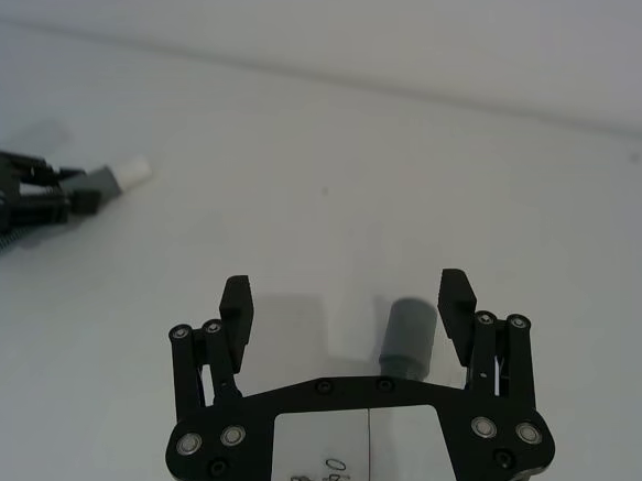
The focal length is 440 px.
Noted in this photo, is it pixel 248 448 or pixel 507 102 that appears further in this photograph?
pixel 507 102

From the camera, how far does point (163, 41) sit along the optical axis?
0.522m

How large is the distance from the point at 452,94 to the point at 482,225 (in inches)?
6.99

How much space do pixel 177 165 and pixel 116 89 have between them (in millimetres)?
155

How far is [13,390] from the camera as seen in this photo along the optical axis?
289 mm

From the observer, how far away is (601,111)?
0.412 metres

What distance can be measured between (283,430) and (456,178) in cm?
30.7

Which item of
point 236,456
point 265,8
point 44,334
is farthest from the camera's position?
point 265,8

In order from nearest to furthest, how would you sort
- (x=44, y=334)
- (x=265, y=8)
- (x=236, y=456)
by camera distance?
(x=236, y=456) < (x=44, y=334) < (x=265, y=8)

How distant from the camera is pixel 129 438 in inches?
10.67

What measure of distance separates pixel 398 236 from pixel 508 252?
8.2 cm

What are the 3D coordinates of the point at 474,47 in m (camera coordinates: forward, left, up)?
(0.415, -0.148, 0.186)

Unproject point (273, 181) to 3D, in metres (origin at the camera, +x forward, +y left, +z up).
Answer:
(0.390, 0.042, 0.053)

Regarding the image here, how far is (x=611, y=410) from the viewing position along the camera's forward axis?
25.6 centimetres

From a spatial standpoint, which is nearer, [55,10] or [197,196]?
[197,196]

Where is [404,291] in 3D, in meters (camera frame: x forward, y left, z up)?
(0.313, -0.061, -0.037)

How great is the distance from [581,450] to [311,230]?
23.1cm

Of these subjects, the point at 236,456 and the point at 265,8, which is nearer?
the point at 236,456

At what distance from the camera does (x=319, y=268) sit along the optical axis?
1.092 feet

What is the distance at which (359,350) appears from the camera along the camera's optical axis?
0.289 metres

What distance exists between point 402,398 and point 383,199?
0.863 ft

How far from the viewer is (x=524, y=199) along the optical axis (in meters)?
0.347

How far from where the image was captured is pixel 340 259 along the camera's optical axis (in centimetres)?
33.6
